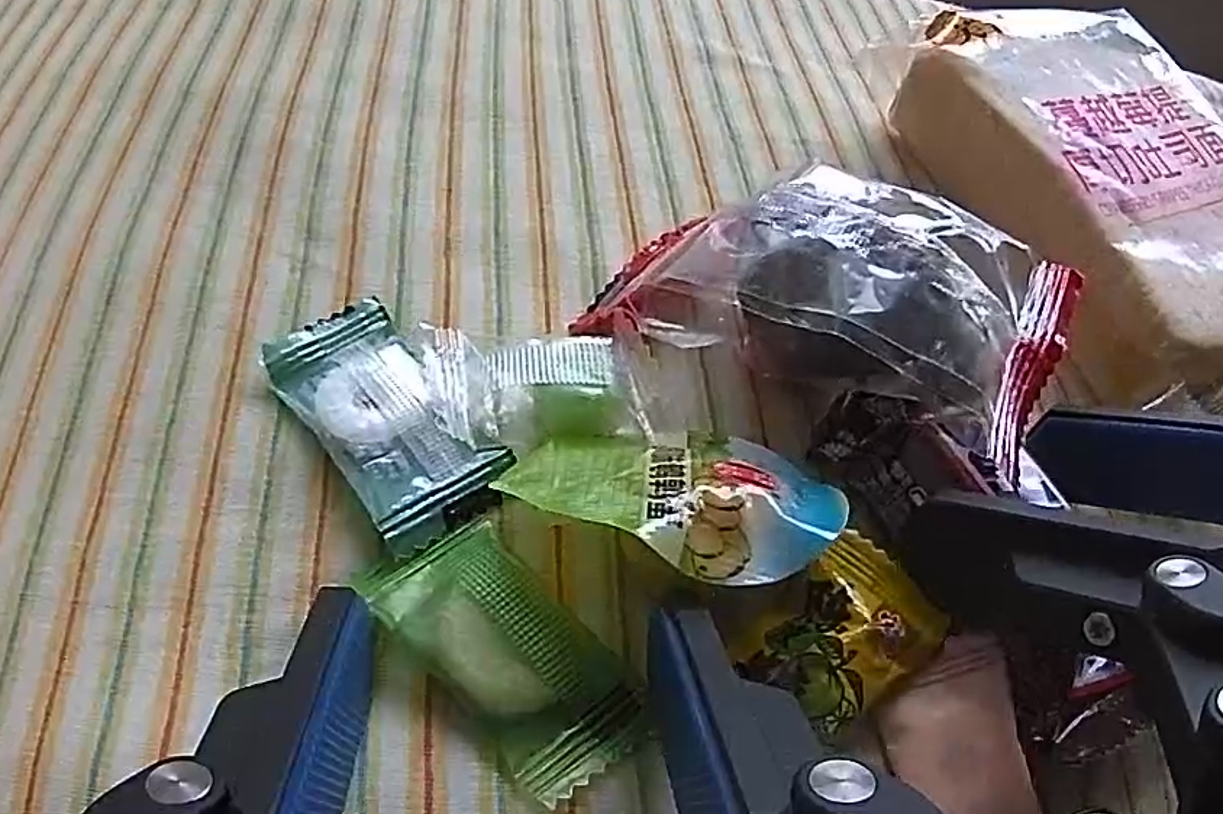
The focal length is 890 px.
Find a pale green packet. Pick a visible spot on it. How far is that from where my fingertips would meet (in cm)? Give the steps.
Where the fingertips would meet: pixel (508, 617), depth ~ 13.1 cm
Pale green packet: pixel (555, 706), depth ~ 11.4 cm
Forward = object depth - fingertip depth = 11.4 - 13.1 = -1.7 cm
Right of the fingertips ~ 0.6 cm
Down from the fingertips ~ 0.8 cm
Distance = sqrt(forward**2 + right**2 + down**2) = sqrt((-1.7)**2 + 0.6**2 + 0.8**2) = 2.0 cm
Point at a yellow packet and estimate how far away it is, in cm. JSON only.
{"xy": [861, 627], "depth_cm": 11.8}
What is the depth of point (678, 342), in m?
0.149
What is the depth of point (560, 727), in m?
0.112
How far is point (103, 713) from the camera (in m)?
0.107
